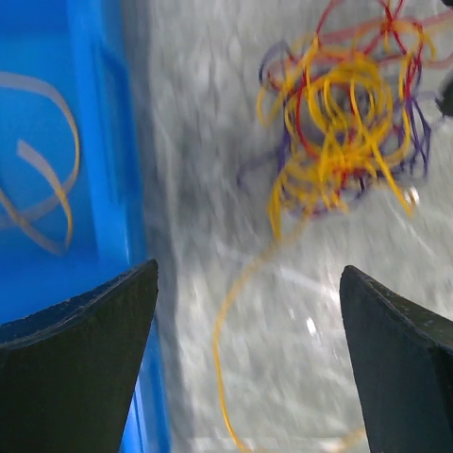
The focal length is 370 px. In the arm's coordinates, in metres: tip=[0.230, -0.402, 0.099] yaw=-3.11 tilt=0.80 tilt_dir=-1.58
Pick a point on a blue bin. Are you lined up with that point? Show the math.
Blue bin: pixel (63, 42)
Where the gripper would land if it went straight down: (248, 246)
Gap right in the picture ≈ -0.107 m
Gap up in the picture ≈ 0.118 m
Picture right, in the arm's axes = (cos(yaw), sin(yaw)) = (cos(-3.11), sin(-3.11)) = (-1.000, -0.032)
Picture up, in the arm's axes = (-sin(yaw), cos(yaw)) = (0.032, -1.000)
Move = gap right · picture right + gap up · picture up = -0.107 · (-1.000, -0.032) + 0.118 · (0.032, -1.000) = (0.111, -0.115) m
Target = tip + move = (0.230, -0.402) + (0.111, -0.115) = (0.341, -0.517) m
Length of the move = √(0.111² + (-0.115)²) = 0.160 m
Lined up (within 0.02 m)? 0.160 ≥ 0.02, so no
